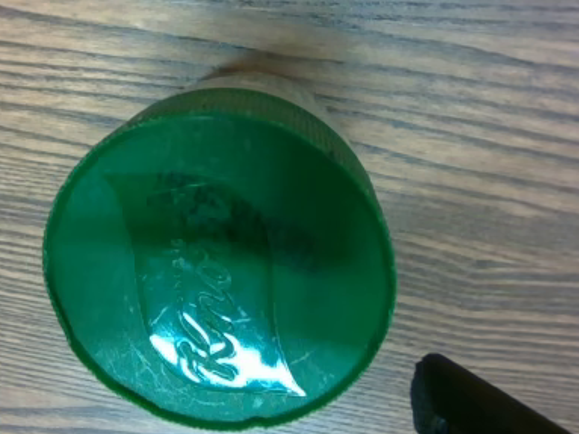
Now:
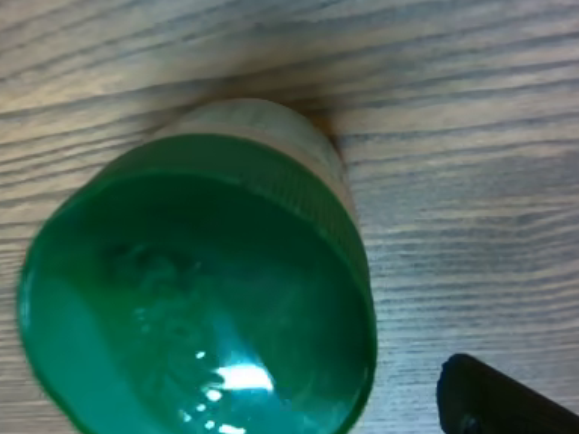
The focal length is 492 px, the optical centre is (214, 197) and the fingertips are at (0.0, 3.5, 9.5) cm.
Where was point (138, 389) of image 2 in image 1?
[147, 316]
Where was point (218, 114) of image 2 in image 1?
[272, 84]
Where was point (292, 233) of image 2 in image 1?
[353, 210]
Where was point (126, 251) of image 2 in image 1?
[187, 183]
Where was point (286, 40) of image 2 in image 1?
[336, 37]
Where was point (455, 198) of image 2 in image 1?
[432, 229]
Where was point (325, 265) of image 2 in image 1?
[372, 246]
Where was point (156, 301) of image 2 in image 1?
[199, 238]
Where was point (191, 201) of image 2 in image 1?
[272, 154]
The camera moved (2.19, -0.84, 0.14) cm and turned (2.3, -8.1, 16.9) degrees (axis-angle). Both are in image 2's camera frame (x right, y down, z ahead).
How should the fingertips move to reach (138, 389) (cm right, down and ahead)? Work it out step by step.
Same point in image 1: (147, 316)
Lens distortion: small
With the camera's turn undone = (147, 316) rotated by (-2.3, 8.1, -16.9) degrees = (256, 341)
Parallax in x = 256 - 138 = 118 px
Pixels from centre = 256 - 214 = 42 px
Depth = (focal length × move right - pixels from centre × move ahead) / parallax = (492 × 2.19 - 42 × 0.14) / 118 = (1077.48 - 5.88) / 118 = 1071.6 / 118 = 9.1 cm
Right of the camera = (x - centre x) × depth / focal length = (138 - 214) × 9.1 / 492 = -1.4 cm
Down from the camera = (y - centre y) × depth / focal length = (389 - 197) × 9.1 / 492 = 3.6 cm
Offset = (right, down, depth) - fingertips = (-1.4, 3.6, 9.1) - (0.0, 3.5, 9.5) = (-1.4, 0.1, -0.4) cm
Would closing now pinch that exact spot? yes
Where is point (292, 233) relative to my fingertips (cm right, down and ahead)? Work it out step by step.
Same point in image 1: (353, 210)
Lens distortion: small
With the camera's turn undone = (353, 210) rotated by (-2.3, 8.1, -16.9) degrees = (431, 177)
Parallax in x = 431 - 292 = 139 px
Pixels from centre = 431 - 214 = 217 px
Depth = (focal length × move right - pixels from centre × move ahead) / parallax = (492 × 2.19 - 217 × 0.14) / 139 = (1077.48 - 30.38) / 139 = 1047.1 / 139 = 7.5 cm
Right of the camera = (x - centre x) × depth / focal length = (292 - 214) × 7.5 / 492 = 1.2 cm
Down from the camera = (y - centre y) × depth / focal length = (233 - 197) × 7.5 / 492 = 0.5 cm
Offset = (right, down, depth) - fingertips = (1.2, 0.5, 7.5) - (0.0, 3.5, 9.5) = (1.2, -3.0, -2.0) cm
Would closing now pinch that exact spot? no
